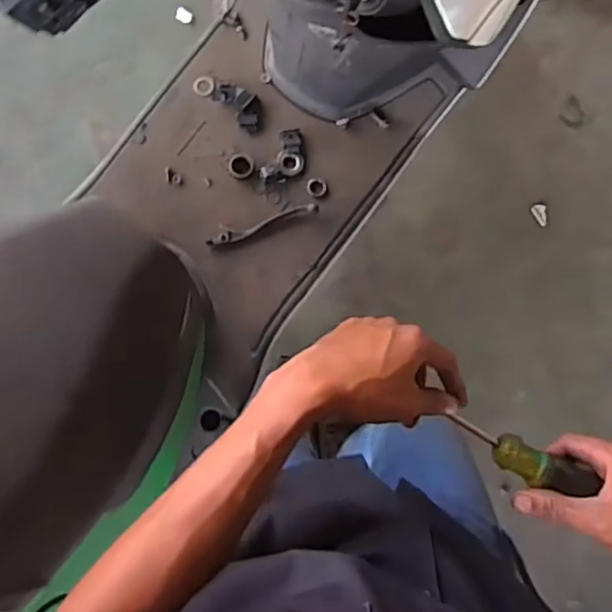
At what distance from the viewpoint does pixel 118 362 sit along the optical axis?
63.9cm

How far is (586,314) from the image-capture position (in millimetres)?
1568

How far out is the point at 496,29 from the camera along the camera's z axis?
0.626 m

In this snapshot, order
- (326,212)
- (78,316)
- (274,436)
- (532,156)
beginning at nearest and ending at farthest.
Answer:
(274,436) < (78,316) < (326,212) < (532,156)

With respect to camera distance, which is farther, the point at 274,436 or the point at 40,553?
the point at 40,553

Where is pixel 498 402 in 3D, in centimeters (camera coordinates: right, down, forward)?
(42.8, 20.7, 152.2)

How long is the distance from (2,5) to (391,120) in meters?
0.735

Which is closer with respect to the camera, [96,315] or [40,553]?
[40,553]

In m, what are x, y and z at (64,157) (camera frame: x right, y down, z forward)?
(-0.580, -0.358, 1.459)

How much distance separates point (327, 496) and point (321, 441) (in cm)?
87.0

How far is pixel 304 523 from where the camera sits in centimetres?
54.7

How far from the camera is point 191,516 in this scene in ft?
1.447

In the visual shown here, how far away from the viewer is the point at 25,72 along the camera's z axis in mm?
1383

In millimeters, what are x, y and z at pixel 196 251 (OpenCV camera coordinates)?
(-184, -93, 1041)

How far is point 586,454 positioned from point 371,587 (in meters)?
0.256

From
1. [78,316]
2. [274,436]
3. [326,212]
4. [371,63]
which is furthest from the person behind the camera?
[326,212]

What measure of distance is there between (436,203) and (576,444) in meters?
1.004

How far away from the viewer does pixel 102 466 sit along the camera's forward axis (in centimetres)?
61.5

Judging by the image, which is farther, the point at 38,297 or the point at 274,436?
the point at 38,297

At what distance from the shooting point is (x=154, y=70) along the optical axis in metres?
1.502

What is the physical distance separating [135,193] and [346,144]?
36.7 cm

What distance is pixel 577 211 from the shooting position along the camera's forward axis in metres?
1.542

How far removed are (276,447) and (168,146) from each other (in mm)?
737
